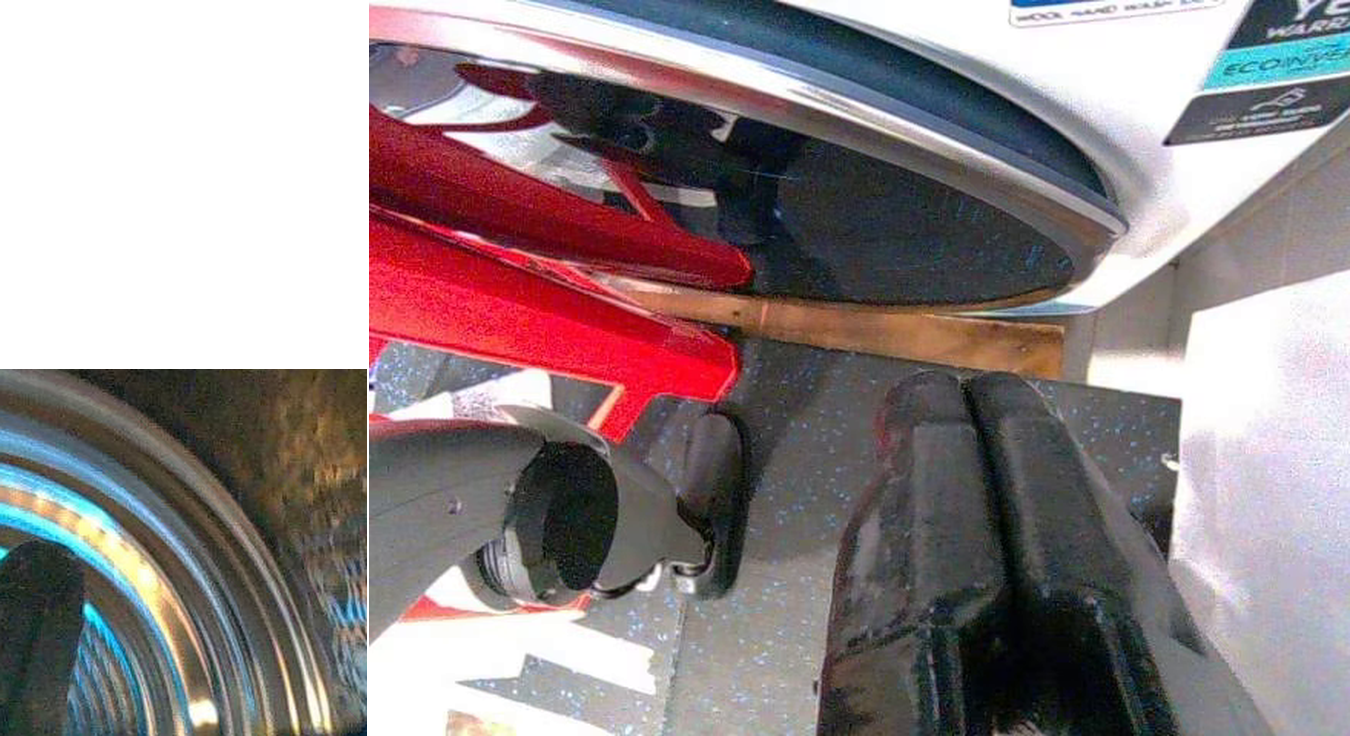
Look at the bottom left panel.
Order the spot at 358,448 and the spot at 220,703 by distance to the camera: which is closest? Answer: the spot at 358,448
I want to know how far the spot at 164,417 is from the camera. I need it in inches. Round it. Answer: About 18 inches from the camera.
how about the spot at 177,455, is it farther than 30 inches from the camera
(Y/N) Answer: N
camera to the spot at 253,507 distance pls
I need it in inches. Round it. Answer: Roughly 19 inches from the viewpoint.
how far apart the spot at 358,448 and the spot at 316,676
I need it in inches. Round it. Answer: It comes to 7 inches.
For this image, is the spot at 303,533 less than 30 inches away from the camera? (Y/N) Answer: Y
